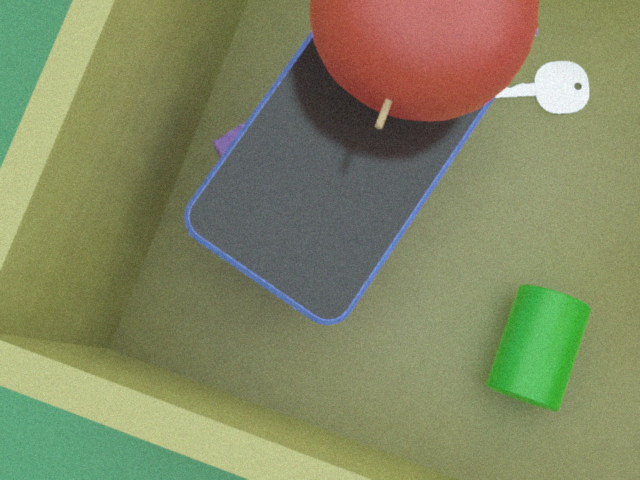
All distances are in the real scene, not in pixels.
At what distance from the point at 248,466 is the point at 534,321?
0.18 metres

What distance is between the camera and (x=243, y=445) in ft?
0.81

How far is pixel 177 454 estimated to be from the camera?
41.4 cm

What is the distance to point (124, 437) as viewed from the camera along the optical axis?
415 mm

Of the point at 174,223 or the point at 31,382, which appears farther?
the point at 174,223

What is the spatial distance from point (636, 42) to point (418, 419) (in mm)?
209

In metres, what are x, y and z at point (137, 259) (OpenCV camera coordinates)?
(-0.082, 0.009, 0.407)

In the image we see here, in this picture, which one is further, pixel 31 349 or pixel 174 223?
pixel 174 223

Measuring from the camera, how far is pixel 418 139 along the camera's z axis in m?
0.35

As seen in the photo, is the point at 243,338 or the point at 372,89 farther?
the point at 243,338

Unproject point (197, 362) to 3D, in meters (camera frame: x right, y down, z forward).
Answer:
(-0.056, 0.056, 0.415)

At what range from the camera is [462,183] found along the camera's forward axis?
428 millimetres

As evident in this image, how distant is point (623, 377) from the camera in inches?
16.35

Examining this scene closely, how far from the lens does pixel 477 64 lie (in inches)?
11.36

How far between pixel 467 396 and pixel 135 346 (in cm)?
15.3

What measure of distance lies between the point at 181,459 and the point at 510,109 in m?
0.22

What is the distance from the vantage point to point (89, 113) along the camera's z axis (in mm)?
278

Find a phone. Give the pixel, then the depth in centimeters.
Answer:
[320,189], 34.6 centimeters
